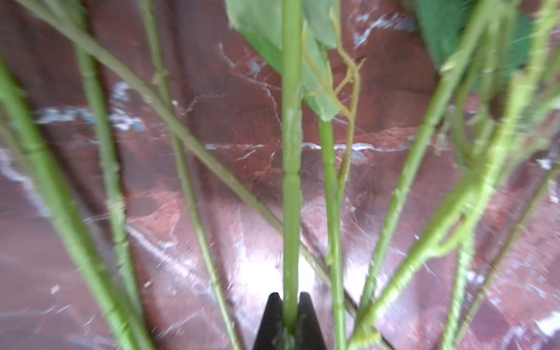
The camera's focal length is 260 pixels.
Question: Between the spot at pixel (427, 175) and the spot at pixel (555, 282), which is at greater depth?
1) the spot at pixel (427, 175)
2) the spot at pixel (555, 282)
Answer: 2) the spot at pixel (555, 282)

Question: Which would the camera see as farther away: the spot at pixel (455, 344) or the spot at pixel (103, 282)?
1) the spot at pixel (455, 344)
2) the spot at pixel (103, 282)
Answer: 1) the spot at pixel (455, 344)

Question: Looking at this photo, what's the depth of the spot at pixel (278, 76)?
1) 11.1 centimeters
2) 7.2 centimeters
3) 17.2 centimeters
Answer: 1) 11.1 centimeters

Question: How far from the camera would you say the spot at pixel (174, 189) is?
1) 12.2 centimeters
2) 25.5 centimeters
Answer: 1) 12.2 centimeters

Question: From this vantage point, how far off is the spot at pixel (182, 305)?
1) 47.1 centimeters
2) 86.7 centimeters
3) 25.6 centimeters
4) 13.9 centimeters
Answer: 4) 13.9 centimeters

